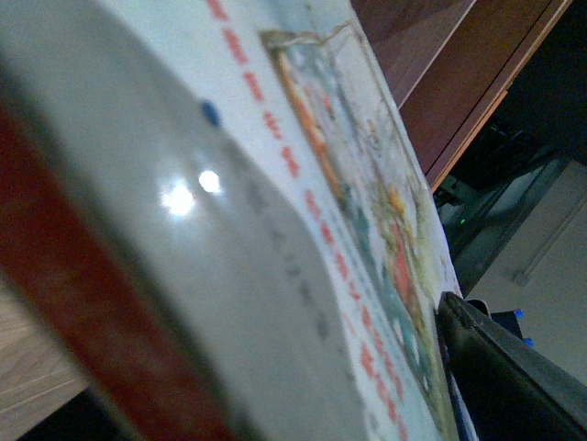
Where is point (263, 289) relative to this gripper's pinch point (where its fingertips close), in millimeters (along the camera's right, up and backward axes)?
(-13, 13, 51)

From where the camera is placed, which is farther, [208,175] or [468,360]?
[468,360]

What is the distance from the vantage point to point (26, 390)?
0.817 ft

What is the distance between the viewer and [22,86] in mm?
39

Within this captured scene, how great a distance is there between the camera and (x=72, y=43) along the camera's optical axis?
0.138 ft

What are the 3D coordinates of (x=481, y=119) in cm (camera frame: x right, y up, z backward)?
(39.1, 21.9, -75.2)

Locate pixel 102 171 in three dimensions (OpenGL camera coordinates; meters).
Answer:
(-0.022, 0.006, -0.042)

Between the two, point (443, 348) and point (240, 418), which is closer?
point (240, 418)

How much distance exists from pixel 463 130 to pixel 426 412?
30.56 inches

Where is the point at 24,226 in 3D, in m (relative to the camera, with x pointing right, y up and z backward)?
(-0.031, 0.000, -0.042)

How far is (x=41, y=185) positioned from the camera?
0.134 ft

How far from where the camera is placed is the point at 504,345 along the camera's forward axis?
75 mm

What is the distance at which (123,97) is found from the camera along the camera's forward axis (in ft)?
0.145

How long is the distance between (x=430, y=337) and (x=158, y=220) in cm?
7.9

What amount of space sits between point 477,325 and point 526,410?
0.018 meters

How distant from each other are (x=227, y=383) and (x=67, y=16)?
0.155ft

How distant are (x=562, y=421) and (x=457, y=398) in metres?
0.039

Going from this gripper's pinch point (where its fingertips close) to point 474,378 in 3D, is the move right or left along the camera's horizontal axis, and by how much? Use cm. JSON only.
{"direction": "right", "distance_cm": 3.2}

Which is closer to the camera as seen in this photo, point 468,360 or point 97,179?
point 97,179

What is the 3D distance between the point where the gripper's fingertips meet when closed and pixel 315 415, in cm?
5.0

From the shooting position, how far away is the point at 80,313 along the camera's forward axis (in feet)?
0.142

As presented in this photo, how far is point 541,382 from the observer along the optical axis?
66 millimetres

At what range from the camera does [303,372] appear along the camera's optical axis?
0.052 meters
